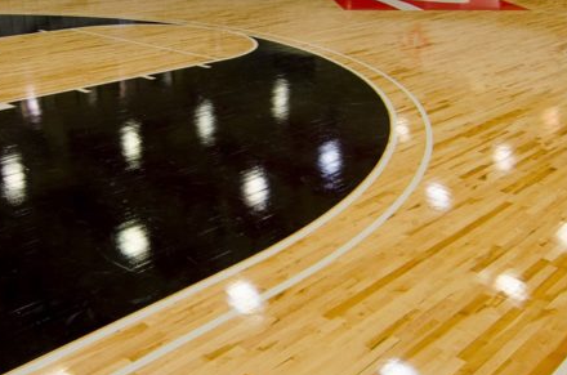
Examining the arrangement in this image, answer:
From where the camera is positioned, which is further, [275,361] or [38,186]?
[38,186]

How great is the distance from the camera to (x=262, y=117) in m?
5.00

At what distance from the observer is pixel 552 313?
9.18 feet

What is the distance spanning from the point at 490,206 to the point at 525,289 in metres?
0.83

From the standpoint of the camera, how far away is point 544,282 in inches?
119

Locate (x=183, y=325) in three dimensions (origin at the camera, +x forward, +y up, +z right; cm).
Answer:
(248, -48, -35)

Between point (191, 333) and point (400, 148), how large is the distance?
2386 mm

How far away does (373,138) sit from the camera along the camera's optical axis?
15.3 feet

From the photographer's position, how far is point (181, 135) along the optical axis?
4517mm

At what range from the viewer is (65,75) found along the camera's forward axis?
5.92m

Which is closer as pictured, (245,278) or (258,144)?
(245,278)

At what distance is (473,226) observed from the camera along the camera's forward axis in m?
3.49

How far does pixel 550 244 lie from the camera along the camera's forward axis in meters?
3.37

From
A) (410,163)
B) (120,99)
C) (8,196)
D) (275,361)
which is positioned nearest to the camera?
(275,361)

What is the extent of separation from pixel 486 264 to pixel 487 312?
15.6 inches

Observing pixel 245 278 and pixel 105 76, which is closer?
pixel 245 278

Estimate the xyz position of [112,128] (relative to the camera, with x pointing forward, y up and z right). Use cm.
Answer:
(458, 38, -110)

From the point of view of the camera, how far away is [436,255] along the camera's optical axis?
3.16 m

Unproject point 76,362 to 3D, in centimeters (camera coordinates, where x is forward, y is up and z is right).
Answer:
(222, -56, -66)

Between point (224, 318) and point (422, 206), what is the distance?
1.46 metres

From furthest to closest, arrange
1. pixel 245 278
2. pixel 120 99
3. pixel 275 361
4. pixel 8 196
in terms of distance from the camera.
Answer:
pixel 120 99 → pixel 8 196 → pixel 245 278 → pixel 275 361

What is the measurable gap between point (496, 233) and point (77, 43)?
5209 mm

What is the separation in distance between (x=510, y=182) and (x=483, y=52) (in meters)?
3.93
